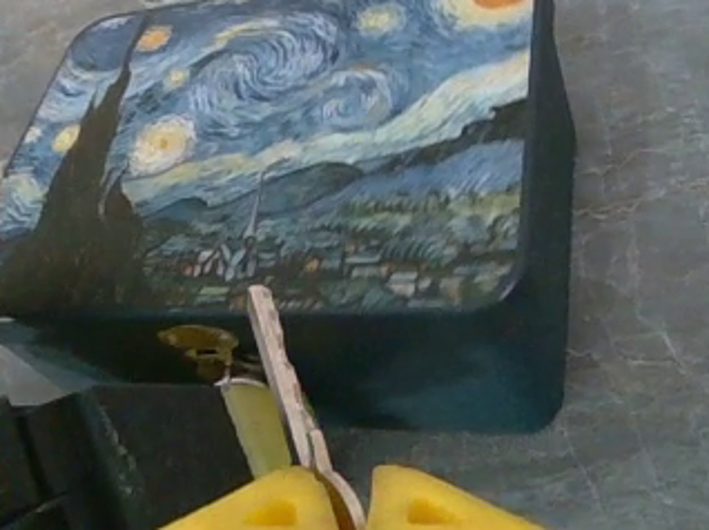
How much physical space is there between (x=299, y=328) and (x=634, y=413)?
0.328 feet

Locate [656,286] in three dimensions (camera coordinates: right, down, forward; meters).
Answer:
(0.092, 0.006, 0.266)

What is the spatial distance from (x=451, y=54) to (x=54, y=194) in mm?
129

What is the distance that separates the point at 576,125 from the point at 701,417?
0.117m

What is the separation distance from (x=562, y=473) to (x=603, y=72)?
0.154 m

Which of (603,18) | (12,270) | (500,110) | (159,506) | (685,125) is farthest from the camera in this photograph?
(603,18)

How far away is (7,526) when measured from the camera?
17.9cm

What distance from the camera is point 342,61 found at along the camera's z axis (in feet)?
0.844

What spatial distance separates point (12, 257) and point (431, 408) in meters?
0.130

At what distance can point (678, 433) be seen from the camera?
0.240m

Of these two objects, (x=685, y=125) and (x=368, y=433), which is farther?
(x=685, y=125)

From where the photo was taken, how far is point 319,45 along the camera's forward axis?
0.265m

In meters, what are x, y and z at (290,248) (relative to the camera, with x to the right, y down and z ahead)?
(-0.016, -0.005, 0.224)

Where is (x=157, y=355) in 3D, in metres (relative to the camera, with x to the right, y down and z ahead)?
(-0.055, 0.025, 0.248)

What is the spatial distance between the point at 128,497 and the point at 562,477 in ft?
0.386

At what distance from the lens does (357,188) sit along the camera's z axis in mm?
227

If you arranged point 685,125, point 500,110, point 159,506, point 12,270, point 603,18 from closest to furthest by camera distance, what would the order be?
point 159,506, point 500,110, point 12,270, point 685,125, point 603,18

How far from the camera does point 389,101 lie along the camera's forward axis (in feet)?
0.791

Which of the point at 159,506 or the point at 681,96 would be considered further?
the point at 681,96

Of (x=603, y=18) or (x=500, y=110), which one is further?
(x=603, y=18)

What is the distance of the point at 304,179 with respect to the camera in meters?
0.236

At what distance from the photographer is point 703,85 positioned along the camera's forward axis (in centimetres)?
30.2

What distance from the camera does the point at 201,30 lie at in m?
0.290
